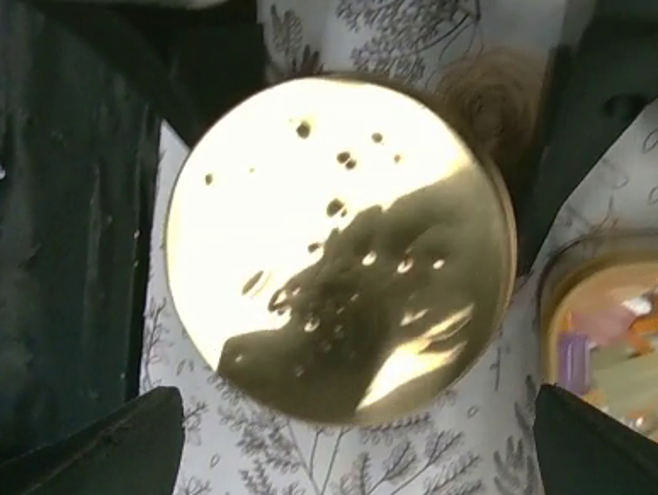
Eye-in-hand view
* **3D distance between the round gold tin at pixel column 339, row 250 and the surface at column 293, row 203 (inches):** 0.6
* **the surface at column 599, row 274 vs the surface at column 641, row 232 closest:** surface at column 599, row 274
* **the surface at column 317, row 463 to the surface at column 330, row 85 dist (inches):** 5.6
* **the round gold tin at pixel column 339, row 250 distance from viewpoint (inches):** 6.0
